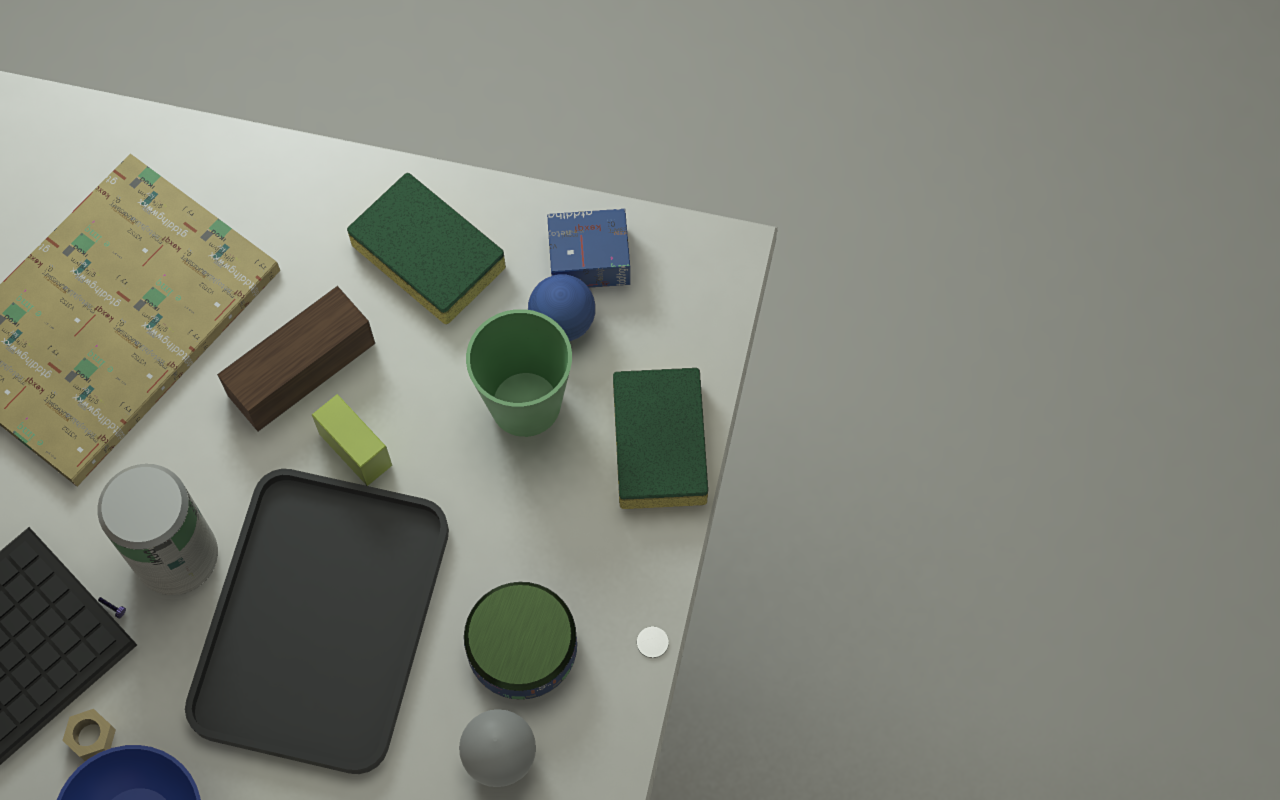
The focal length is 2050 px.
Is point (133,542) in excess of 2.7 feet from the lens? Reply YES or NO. YES
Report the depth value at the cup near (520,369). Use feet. 5.4
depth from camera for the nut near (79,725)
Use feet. 5.1
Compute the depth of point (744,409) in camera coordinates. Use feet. 7.6
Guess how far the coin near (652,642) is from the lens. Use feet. 5.2
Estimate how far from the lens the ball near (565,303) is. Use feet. 5.3
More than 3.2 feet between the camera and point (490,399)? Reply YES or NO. YES
